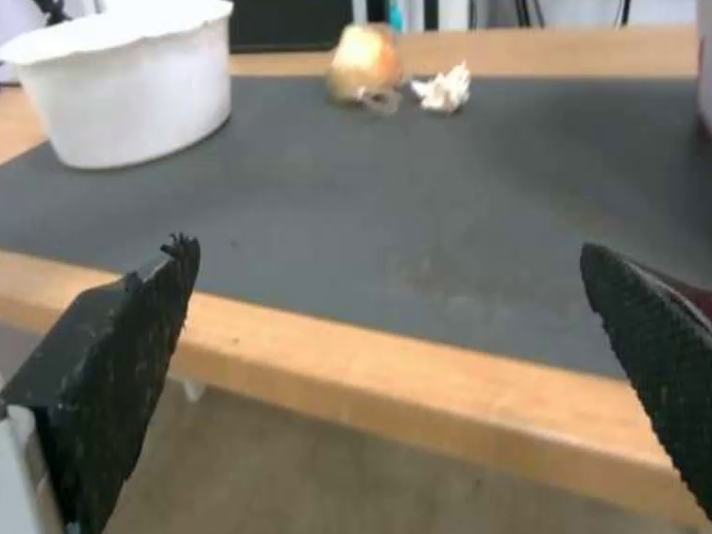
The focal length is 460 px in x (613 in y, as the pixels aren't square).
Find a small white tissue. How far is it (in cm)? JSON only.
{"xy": [443, 94], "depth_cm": 46.8}
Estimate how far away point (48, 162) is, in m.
0.48
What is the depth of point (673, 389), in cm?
8.9
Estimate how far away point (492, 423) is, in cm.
20.2
